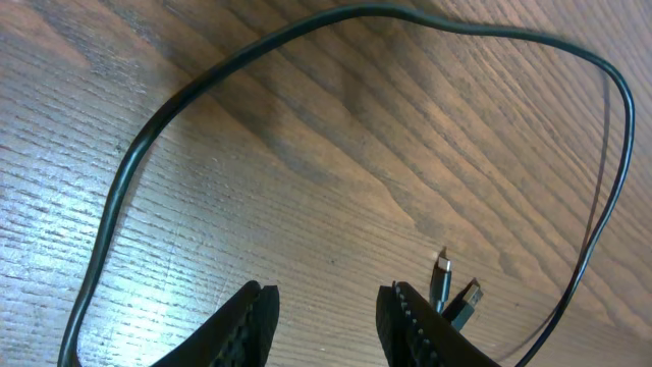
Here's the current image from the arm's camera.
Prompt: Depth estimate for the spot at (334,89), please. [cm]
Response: Somewhere near 14.4 cm.

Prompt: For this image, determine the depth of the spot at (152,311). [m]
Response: Depth: 0.141 m.

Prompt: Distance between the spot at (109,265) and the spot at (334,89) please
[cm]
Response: Around 11.6 cm.

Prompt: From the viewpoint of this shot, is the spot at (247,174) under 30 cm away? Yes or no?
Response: Yes.

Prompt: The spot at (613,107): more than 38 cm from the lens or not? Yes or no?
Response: No.

